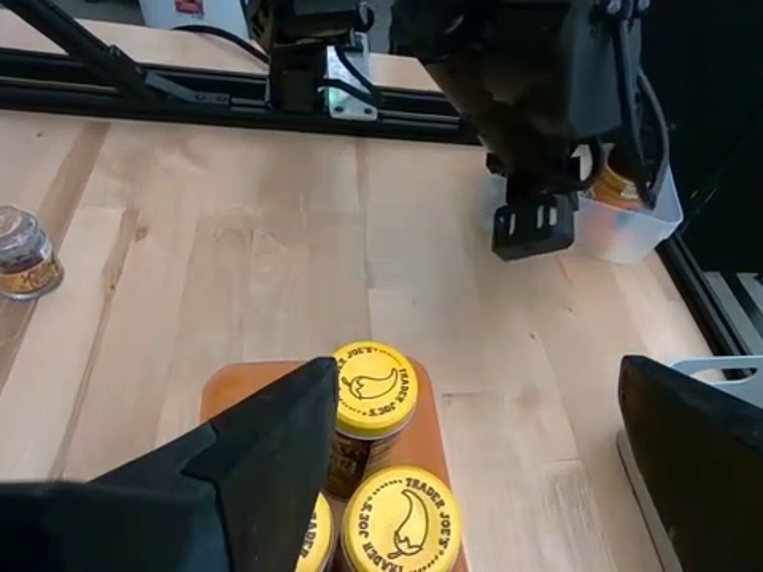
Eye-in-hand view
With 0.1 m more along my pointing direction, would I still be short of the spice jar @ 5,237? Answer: Yes.
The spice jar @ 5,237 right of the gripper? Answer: No.
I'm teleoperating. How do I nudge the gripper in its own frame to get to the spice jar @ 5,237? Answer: 0.283 m to the left, 0.028 m down and 0.220 m forward.
